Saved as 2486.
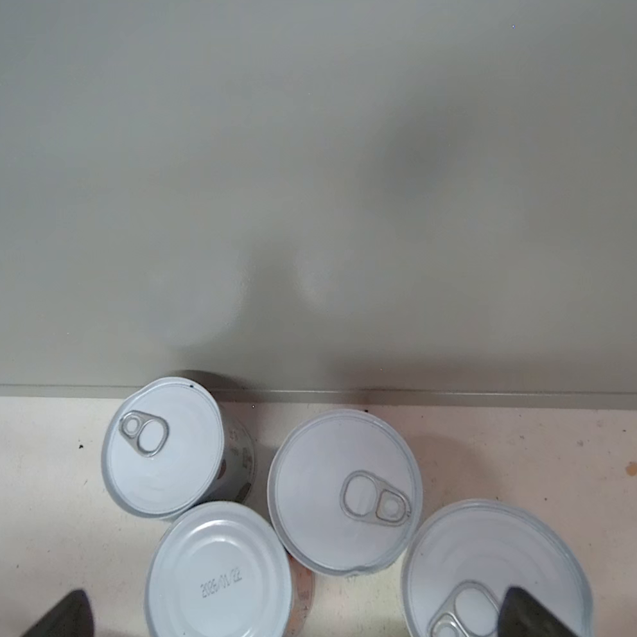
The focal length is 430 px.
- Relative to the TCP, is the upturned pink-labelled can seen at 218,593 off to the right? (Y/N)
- N
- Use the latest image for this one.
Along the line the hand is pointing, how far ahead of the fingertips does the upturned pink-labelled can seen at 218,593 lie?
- 3.1 inches
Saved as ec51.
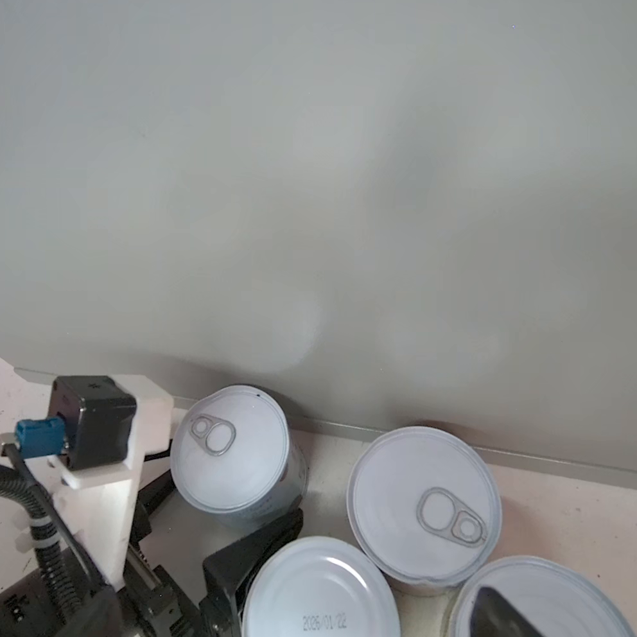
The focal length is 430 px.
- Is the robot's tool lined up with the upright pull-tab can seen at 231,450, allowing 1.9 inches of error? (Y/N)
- N
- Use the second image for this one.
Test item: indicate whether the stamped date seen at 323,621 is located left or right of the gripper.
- right
